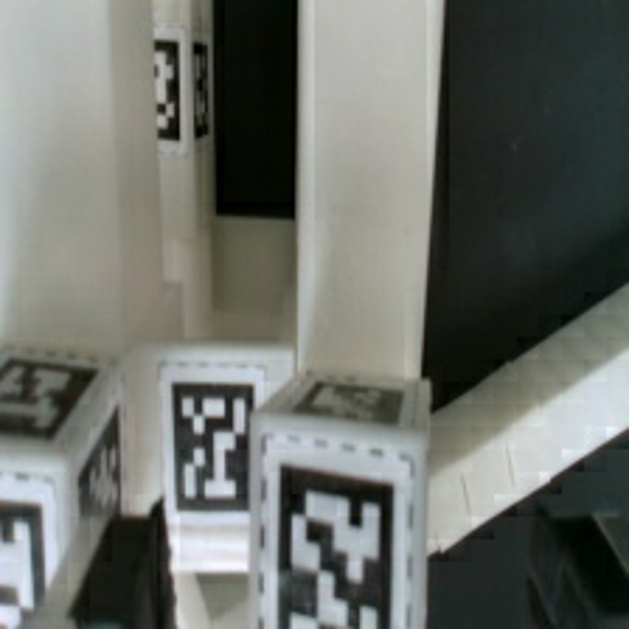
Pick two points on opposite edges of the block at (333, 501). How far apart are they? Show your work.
Actual span ≈ 3.1 cm
Edge pixels: (253, 500), (424, 503)
Span in pixels = √((424 − 253)² + (503 − 500)²) = 171 px
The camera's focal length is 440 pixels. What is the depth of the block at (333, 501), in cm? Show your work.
Distance = focal length × actual span / span in pixels = 440 × 3.1 / 171 = 8.0 cm
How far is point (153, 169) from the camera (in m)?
0.126
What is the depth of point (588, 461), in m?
0.225
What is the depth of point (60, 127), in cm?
10.1
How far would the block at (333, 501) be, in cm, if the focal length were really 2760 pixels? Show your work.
Distance = focal length × actual span / span in pixels = 2760 × 3.1 / 171 = 50.0 cm
